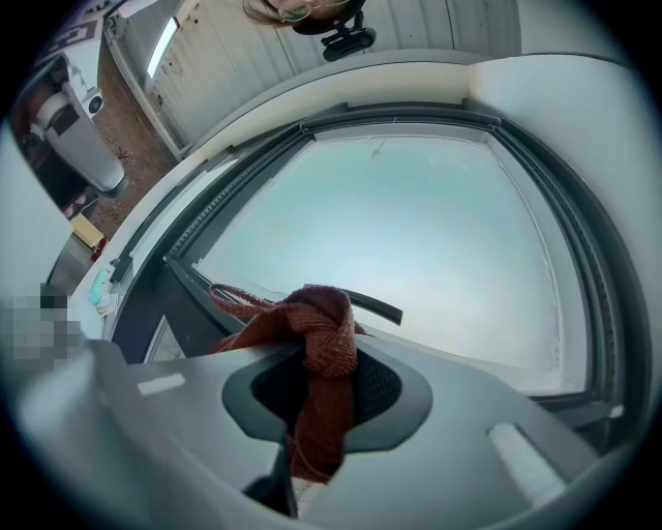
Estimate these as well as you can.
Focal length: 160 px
The camera's distance to the cloth at 316,357 comes out to 0.08 m.
As the crow flies, the spot at pixel 388,186 to the spot at pixel 275,369 is 0.40 m.
The spot at pixel 232,238 has a depth from the camera of 0.40 m.
Along the camera's viewing axis, the spot at pixel 275,369 is 0.06 m out.
Relative to the spot at pixel 345,246, the spot at pixel 388,186 is further back by 0.07 m.
